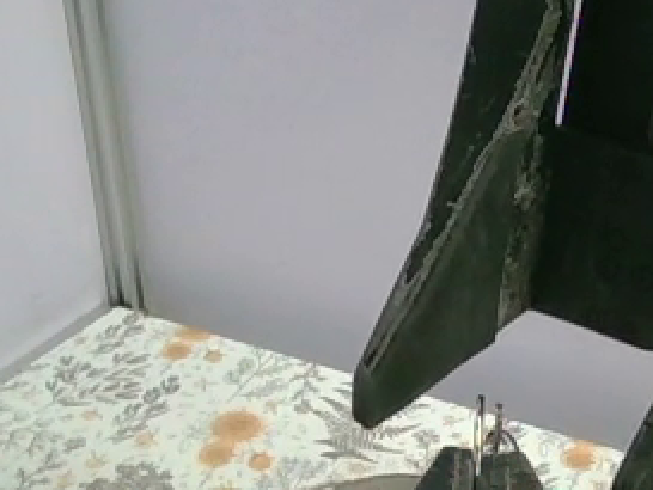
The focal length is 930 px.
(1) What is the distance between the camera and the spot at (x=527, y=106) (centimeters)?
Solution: 20.8 centimeters
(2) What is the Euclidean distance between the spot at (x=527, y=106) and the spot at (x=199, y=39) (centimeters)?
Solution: 73.4 centimeters
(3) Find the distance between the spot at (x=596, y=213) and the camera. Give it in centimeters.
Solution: 22.7 centimeters
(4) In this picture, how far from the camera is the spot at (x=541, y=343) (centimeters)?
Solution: 85.2 centimeters
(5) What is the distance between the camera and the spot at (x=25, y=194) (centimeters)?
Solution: 94.0 centimeters
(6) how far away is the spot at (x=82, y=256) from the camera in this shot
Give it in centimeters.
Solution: 102.4 centimeters
